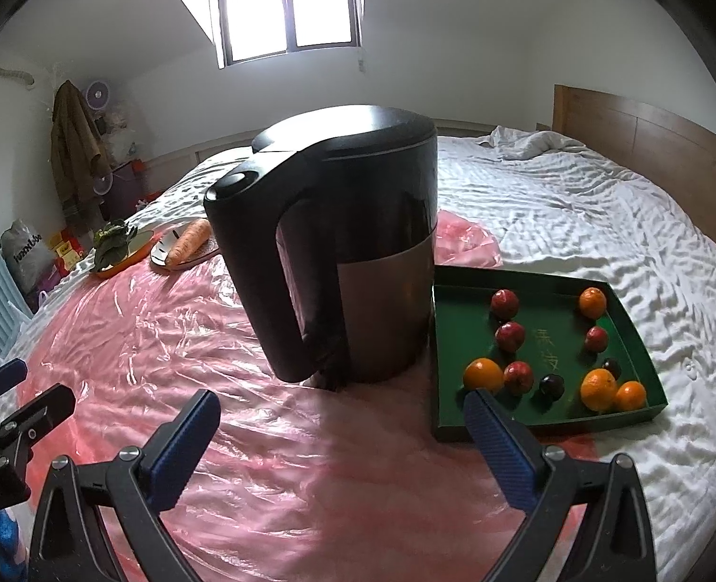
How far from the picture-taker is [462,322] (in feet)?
1.074

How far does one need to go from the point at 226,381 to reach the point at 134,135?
2395 millimetres

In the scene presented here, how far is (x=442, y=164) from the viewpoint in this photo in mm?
850

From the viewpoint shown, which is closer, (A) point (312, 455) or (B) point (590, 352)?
(A) point (312, 455)

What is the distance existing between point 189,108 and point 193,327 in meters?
2.069

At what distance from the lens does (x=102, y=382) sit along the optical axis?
0.246 m

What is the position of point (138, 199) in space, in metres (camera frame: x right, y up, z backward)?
(-1.647, 0.727, -1.665)

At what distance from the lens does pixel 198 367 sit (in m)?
0.271

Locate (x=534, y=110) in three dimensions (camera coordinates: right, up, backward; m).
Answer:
(1.236, 1.262, -1.457)

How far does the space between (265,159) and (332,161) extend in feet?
0.114

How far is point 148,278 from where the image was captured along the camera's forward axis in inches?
16.51

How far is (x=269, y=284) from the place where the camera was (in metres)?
0.142

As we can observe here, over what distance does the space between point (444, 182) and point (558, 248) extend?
0.351 metres

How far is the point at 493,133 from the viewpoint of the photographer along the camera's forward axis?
116.2cm

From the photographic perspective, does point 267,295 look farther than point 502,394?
No

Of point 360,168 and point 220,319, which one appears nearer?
point 360,168

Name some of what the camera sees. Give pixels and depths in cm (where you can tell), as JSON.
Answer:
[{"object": "wooden headboard", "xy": [634, 126]}, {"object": "green tray", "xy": [464, 291], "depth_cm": 36.9}]

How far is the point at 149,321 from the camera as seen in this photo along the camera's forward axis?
33.2 centimetres
